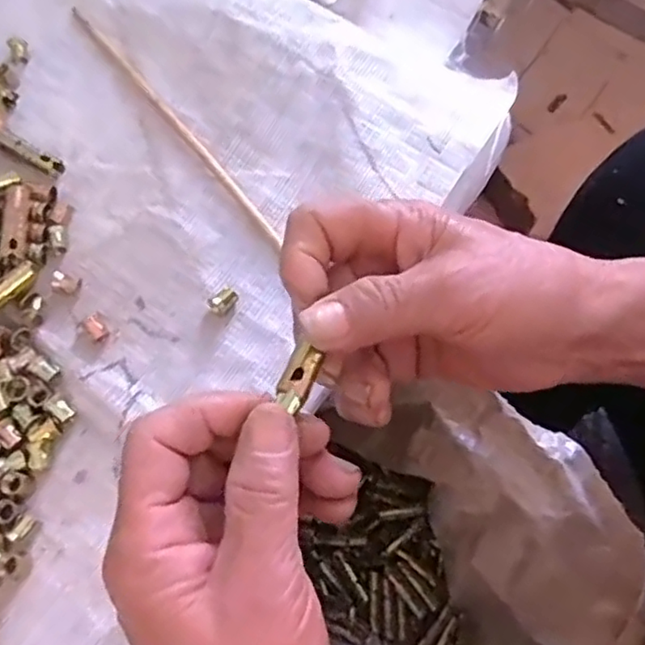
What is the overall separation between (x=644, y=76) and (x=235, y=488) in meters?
1.112

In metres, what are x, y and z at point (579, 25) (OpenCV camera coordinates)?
(0.432, -0.499, 1.064)

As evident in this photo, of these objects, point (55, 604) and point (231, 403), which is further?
point (55, 604)

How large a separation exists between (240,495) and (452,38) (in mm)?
344

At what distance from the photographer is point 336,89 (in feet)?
1.164

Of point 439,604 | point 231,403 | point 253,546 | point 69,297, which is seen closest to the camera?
point 253,546

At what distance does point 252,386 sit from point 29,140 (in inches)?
7.58

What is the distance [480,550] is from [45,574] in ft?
0.980

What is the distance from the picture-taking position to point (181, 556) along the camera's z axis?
0.648ft

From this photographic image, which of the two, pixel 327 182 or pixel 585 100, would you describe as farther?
pixel 585 100

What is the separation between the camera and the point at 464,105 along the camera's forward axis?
36.5 centimetres

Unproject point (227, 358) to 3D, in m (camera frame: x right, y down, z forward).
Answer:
(-0.047, 0.018, 0.321)

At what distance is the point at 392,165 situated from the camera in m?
0.339

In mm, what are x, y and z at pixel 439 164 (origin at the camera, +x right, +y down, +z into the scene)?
(63, -85, 341)

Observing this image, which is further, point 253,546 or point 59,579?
point 59,579

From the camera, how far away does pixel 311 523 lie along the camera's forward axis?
522mm

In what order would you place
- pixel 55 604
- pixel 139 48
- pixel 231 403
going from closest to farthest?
pixel 231 403 < pixel 55 604 < pixel 139 48

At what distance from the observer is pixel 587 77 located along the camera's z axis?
1012 mm

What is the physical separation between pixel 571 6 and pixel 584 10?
2.4 centimetres

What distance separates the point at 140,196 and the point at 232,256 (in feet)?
0.213

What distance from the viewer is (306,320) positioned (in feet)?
0.721

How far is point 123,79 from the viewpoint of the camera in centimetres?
36.6

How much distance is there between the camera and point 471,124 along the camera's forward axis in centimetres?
35.3
